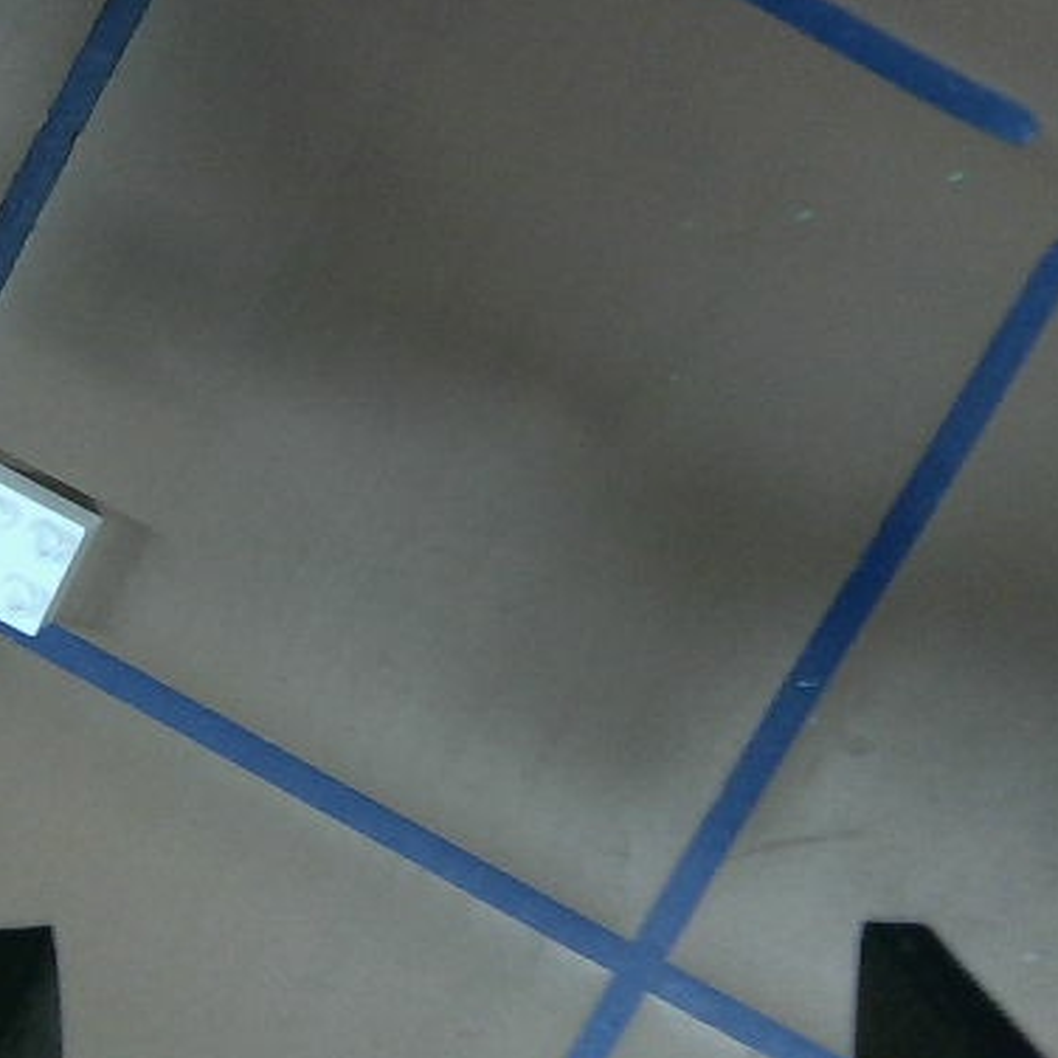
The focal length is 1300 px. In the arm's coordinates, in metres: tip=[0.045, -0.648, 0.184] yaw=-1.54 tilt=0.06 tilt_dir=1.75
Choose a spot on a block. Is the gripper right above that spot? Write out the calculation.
Block: at (12, 541)
Going straight down, the gripper lands at: (450, 607)
Offset right in the image ≈ -0.113 m
Offset up in the image ≈ 0.021 m
Image right, in the arm's axes = (cos(yaw), sin(yaw)) = (cos(-1.54), sin(-1.54)) = (0.031, -1.000)
Image up, in the arm's axes = (-sin(yaw), cos(yaw)) = (1.000, 0.031)
Move = offset right × image right + offset up × image up = -0.113 × (0.031, -1.000) + 0.021 × (1.000, 0.031) = (0.017, 0.114) m
New position = tip + move = (0.045, -0.648) + (0.017, 0.114) = (0.062, -0.534) m
Distance to move = √(0.017² + 0.114²) = 0.115 m
Lined up (within 0.02 m)? 0.115 ≥ 0.02, so no
